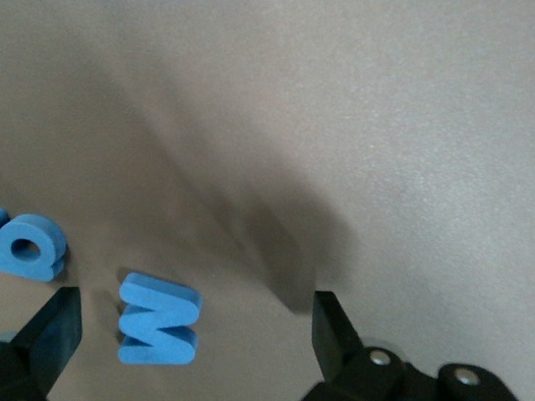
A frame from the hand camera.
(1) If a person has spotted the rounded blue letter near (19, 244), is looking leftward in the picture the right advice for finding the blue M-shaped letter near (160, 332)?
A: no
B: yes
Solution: A
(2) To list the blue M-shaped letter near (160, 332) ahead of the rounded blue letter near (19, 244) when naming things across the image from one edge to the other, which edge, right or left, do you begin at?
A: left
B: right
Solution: B
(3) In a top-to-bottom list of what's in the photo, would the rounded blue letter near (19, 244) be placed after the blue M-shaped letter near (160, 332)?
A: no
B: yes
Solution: A
